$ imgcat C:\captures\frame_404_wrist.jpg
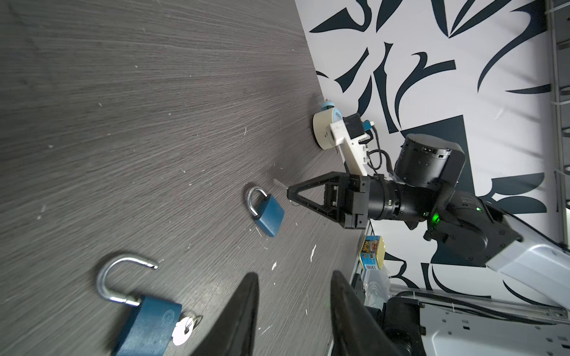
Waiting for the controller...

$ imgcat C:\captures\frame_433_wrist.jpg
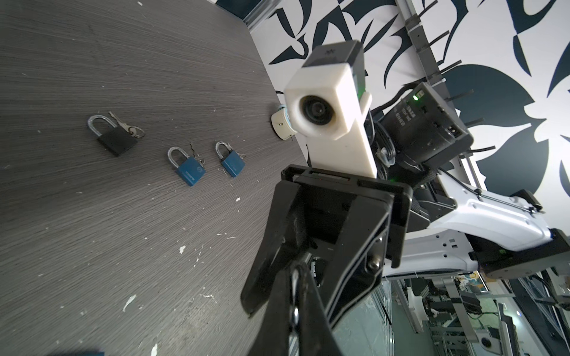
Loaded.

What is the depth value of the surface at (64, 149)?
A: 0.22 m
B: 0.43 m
A

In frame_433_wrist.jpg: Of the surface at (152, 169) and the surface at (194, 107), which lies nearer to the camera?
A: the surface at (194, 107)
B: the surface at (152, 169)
B

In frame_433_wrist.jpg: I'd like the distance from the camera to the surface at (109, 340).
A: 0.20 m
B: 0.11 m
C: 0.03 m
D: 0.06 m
A

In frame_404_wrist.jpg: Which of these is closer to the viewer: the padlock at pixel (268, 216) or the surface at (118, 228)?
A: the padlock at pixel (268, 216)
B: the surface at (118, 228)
B

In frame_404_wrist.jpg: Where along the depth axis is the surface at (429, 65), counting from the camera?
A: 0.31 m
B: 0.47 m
B

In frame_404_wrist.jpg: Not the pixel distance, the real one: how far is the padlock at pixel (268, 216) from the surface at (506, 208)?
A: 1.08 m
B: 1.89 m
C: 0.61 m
C

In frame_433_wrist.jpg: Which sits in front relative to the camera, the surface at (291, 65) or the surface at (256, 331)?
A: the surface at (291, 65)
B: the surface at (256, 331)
B

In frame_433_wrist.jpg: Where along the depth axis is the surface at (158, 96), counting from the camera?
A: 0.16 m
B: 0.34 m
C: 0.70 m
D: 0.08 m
B

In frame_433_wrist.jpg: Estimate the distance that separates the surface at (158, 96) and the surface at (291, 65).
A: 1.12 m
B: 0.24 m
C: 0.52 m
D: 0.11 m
C

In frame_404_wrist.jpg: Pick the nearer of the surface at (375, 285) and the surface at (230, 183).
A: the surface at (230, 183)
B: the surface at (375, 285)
A

